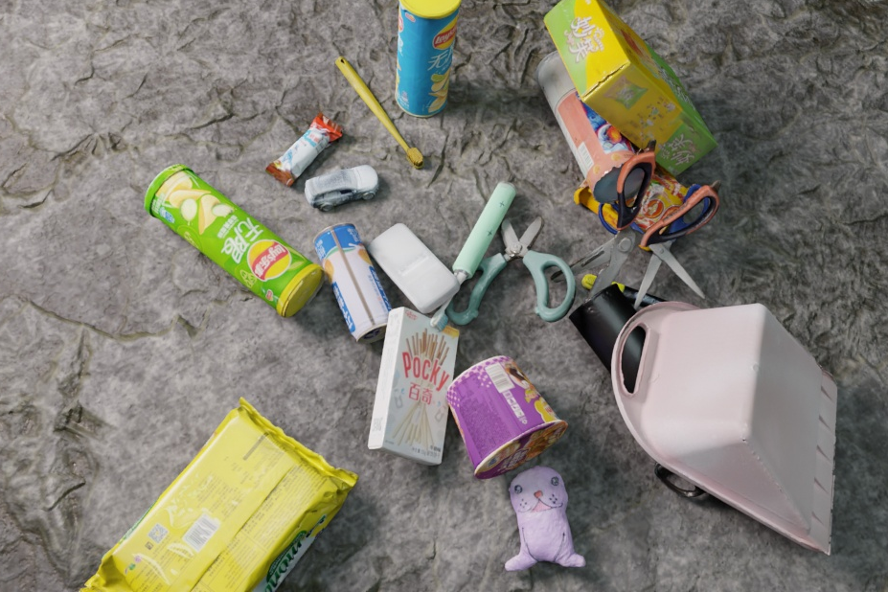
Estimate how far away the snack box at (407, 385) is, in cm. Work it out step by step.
Edge pixels: (426, 316), (403, 457)
Physical size parallel to the image plane ≈ 15.7 cm
Size in the image = √((426 - 403)² + (457 - 316)²) = 143 px
Focal length ≈ 880 px
Distance = focal length · physical size / size in the image = 880 · 15.7 / 143 = 96.6 cm
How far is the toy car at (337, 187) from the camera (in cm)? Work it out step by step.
Edge pixels: (305, 197), (378, 177)
Physical size parallel to the image plane ≈ 9.2 cm
Size in the image = √((378 - 305)² + (197 - 177)²) = 76 px
Distance = focal length · physical size / size in the image = 880 · 9.2 / 76 = 106.5 cm
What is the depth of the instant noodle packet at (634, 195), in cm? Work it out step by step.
Edge pixels: (579, 140), (696, 231)
Physical size parallel to the image plane ≈ 18.5 cm
Size in the image = √((696 - 579)² + (231 - 140)²) = 148 px
Distance = focal length · physical size / size in the image = 880 · 18.5 / 148 = 110.0 cm
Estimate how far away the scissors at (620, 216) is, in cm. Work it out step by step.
Edge pixels: (640, 150), (640, 305)
Physical size parallel to the image plane ≈ 18.0 cm
Size in the image = 305 - 150 = 155 px
Distance = focal length · physical size / size in the image = 880 · 18.0 / 155 = 102.2 cm
